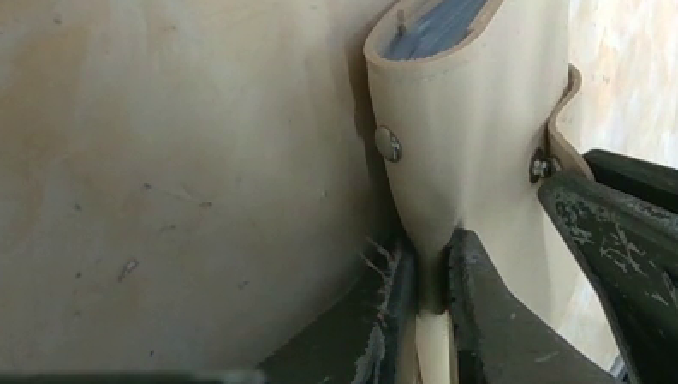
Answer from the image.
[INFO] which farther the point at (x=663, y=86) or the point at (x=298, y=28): point at (x=663, y=86)
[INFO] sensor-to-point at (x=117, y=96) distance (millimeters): 93
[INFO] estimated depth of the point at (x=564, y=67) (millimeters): 174
